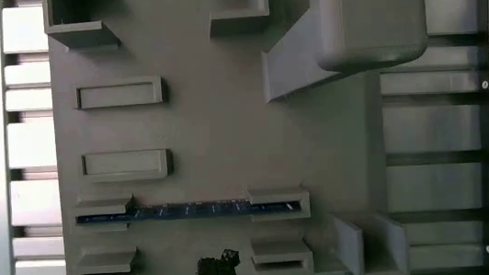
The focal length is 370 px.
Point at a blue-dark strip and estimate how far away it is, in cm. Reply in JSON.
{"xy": [236, 208], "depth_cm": 22.3}
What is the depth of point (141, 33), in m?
0.240
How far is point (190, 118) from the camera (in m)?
0.240
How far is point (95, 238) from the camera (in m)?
0.243
